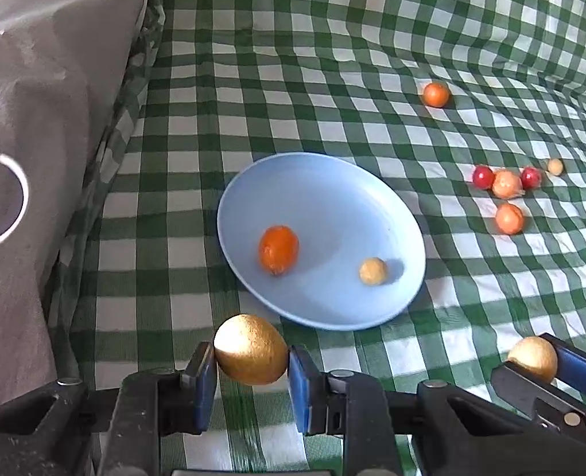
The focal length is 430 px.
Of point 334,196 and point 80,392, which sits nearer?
point 80,392

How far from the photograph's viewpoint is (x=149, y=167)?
419 millimetres

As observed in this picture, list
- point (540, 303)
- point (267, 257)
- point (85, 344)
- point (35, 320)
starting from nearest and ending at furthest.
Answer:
point (35, 320), point (85, 344), point (267, 257), point (540, 303)

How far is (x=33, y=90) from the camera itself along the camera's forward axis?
0.263 meters

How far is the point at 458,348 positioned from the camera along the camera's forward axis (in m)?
0.371

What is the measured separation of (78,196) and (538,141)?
65.9cm

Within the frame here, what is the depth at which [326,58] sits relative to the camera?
23.86 inches

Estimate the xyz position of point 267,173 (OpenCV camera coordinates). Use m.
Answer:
(-0.025, -0.064, 0.423)

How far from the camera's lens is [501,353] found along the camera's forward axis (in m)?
0.374

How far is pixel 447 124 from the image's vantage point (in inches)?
22.82

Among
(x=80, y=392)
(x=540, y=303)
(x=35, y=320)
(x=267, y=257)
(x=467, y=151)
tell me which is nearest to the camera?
(x=80, y=392)

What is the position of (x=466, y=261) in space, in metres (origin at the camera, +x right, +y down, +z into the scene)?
(0.190, 0.024, 0.439)

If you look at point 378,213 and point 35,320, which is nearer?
point 35,320

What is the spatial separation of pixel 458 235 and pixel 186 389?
1.379ft

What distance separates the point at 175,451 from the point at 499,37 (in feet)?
2.620

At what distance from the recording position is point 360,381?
0.324 feet

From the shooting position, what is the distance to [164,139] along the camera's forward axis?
447 mm

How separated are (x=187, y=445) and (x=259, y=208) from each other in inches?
8.81

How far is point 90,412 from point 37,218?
0.201 m

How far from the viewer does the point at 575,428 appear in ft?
0.411

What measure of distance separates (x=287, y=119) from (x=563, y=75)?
0.635 m

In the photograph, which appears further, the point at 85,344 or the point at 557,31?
the point at 557,31

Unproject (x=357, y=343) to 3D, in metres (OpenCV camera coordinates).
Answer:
(0.056, 0.089, 0.354)
